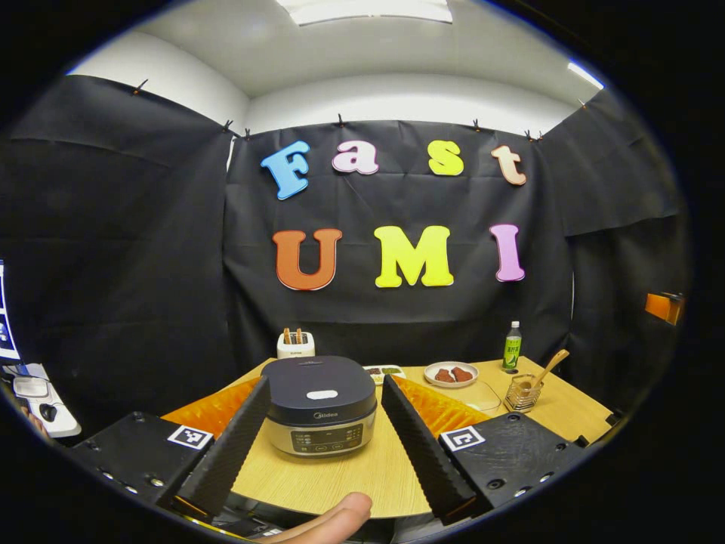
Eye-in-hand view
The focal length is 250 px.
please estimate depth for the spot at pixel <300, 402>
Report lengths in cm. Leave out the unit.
30.8
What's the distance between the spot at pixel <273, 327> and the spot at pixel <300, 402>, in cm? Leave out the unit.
78.8
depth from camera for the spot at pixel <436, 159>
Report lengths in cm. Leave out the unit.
107.3
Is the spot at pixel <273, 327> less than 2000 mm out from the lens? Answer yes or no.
yes
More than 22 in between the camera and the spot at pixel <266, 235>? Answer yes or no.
yes
